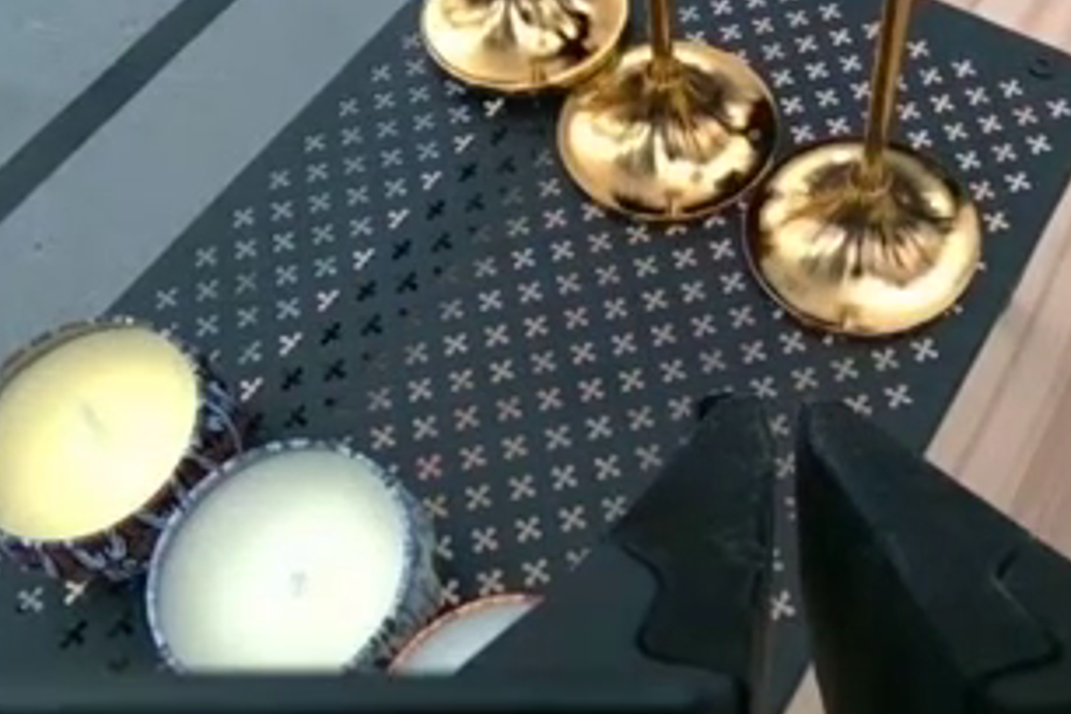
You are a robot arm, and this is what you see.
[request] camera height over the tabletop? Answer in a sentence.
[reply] The camera is at 0.418 m.
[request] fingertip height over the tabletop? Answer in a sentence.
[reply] I'd estimate 0.314 m.
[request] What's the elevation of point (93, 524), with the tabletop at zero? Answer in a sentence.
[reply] Its height is 0.171 m.
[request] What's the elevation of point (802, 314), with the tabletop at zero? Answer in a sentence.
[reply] It's 0.140 m up.
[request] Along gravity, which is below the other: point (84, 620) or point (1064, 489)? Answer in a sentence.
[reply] Point (1064, 489) is lower.
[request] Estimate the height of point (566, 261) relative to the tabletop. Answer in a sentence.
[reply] It's 0.136 m up.
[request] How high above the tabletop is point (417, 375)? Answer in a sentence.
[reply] Its height is 0.136 m.
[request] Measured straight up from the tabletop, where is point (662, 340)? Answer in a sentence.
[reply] Its height is 0.136 m.
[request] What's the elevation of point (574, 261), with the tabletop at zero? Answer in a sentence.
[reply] It's 0.136 m up.
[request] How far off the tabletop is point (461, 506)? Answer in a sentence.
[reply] It's 0.136 m up.
